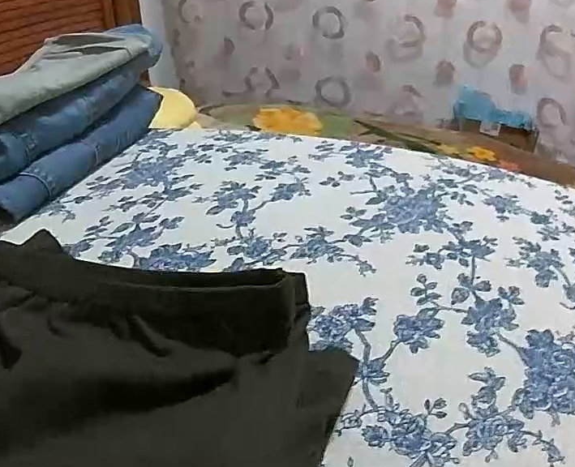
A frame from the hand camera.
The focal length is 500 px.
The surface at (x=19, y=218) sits 15.0 inches from the camera.
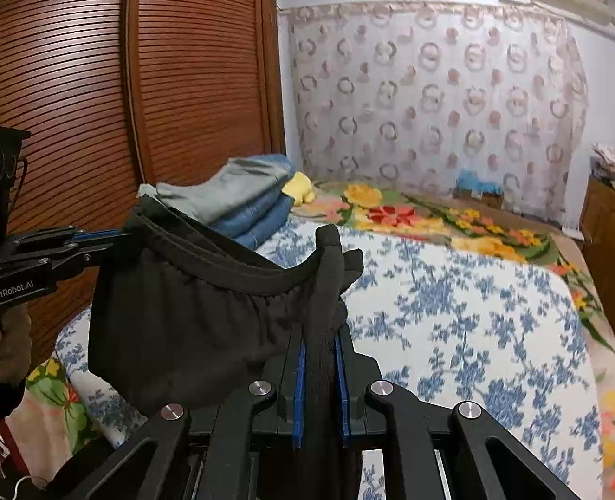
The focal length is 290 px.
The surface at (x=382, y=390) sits 2.9 inches from the camera.
